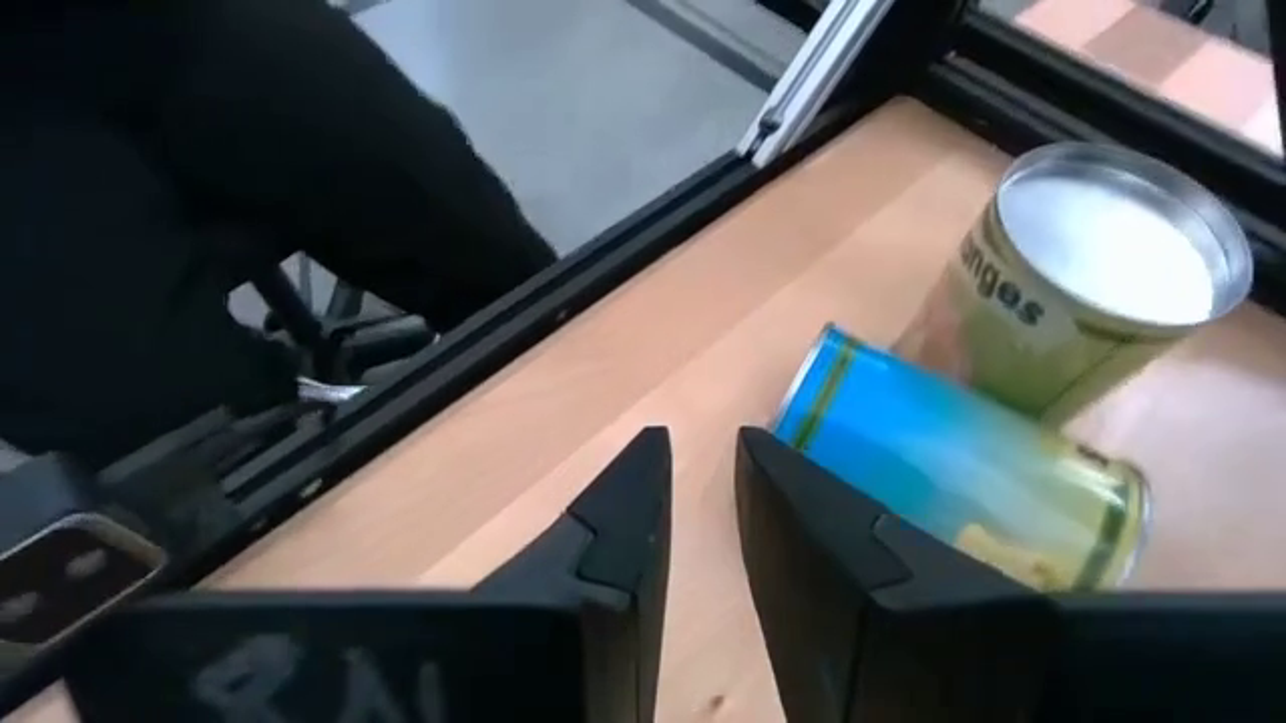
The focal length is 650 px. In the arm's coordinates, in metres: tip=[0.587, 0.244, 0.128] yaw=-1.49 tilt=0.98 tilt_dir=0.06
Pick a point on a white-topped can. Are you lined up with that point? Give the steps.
White-topped can: pixel (1100, 264)
Going straight down, the gripper lands at: (661, 640)
Offset right in the picture ≈ 0.115 m
Offset up in the picture ≈ 0.075 m
Picture right, in the arm's axes = (cos(yaw), sin(yaw)) = (cos(-1.49), sin(-1.49)) = (0.081, -0.997)
Picture up, in the arm's axes = (-sin(yaw), cos(yaw)) = (0.997, 0.081)
Move = offset right * picture right + offset up * picture up = 0.115 * (0.081, -0.997) + 0.075 * (0.997, 0.081) = (0.084, -0.109) m
New position = tip + move = (0.587, 0.244) + (0.084, -0.109) = (0.671, 0.135) m
Distance to move = sqrt(0.084^2 + (-0.109)^2) = 0.138 m
Lined up (within 0.02 m)? 0.138 >= 0.02, so no
